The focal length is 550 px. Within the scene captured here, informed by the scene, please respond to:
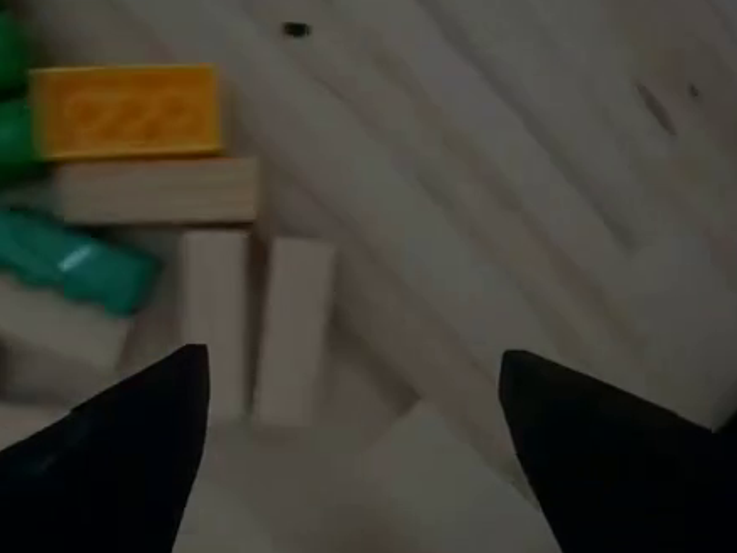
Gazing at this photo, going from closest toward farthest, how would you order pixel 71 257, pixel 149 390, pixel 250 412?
pixel 149 390 < pixel 71 257 < pixel 250 412

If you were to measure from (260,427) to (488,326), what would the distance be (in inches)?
4.20

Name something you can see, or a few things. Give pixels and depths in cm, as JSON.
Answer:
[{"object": "yellow brick", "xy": [127, 110], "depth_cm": 18.4}]

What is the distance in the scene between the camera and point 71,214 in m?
0.188

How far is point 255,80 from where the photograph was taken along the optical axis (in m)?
0.216

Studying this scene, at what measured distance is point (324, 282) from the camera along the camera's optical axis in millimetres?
220

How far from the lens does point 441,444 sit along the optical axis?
0.800 feet

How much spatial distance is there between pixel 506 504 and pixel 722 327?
0.128m

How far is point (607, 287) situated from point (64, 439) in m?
0.240

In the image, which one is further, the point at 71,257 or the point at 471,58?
the point at 471,58

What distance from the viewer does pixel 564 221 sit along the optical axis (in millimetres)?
249

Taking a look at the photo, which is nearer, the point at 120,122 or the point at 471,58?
the point at 120,122

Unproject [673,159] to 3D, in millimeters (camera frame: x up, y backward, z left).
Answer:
(52, -258, -134)

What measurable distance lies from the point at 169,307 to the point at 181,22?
0.114m

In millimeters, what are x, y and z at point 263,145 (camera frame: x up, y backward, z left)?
(53, -219, 43)

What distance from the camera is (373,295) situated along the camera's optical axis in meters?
0.233

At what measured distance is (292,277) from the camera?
21.7 cm

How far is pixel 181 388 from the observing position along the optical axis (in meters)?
0.085
